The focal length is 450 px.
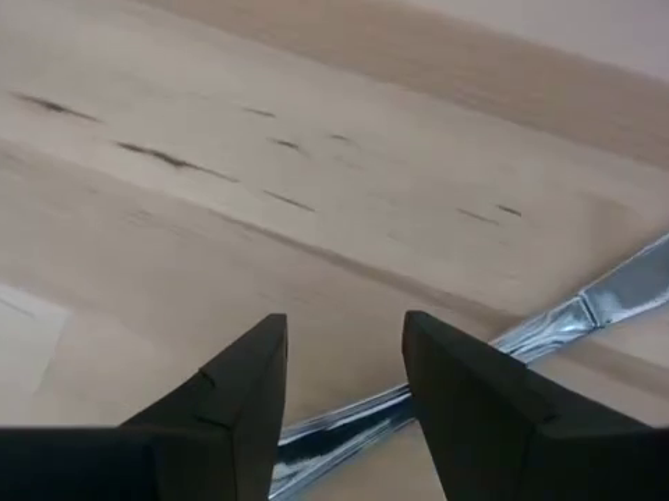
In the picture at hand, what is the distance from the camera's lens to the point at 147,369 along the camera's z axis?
5.20 inches

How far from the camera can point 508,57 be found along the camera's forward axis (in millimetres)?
152

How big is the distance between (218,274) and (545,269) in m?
0.100

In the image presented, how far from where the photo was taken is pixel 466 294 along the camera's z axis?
14.0cm

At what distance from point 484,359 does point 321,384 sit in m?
0.065

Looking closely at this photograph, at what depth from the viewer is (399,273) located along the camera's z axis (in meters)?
0.140

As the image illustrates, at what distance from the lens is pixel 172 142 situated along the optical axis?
0.468ft

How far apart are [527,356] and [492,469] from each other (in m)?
0.075

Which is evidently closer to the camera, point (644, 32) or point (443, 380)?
point (443, 380)

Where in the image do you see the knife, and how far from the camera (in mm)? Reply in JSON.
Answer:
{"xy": [549, 327], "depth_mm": 138}

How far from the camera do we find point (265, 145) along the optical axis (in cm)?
14.4

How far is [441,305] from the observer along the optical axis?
13.9cm

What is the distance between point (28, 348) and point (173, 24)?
11.5cm

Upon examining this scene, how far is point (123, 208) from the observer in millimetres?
139

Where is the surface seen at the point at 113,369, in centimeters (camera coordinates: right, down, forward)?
(-6.7, 3.6, 13.2)

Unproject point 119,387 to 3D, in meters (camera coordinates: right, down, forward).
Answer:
(-0.065, 0.041, 0.131)
